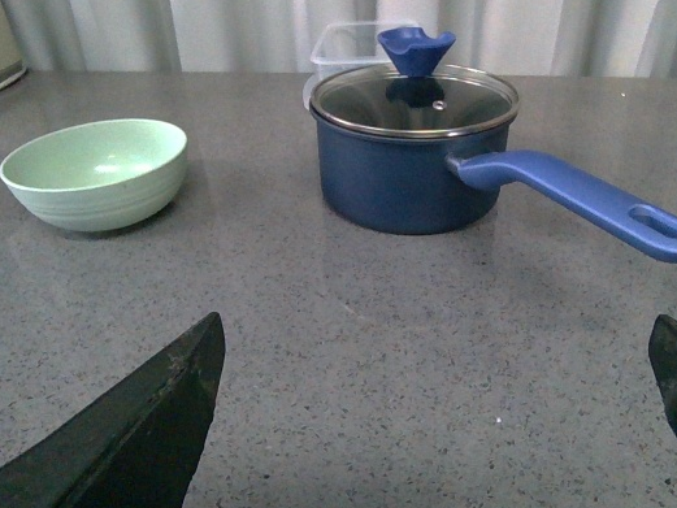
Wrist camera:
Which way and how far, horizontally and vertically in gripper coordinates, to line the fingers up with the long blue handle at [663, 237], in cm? 12 right; 6 down
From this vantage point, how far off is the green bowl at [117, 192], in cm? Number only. 37
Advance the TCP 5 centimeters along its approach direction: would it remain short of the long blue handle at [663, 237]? Yes
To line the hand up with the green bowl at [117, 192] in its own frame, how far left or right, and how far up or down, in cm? 20 left; 10 down
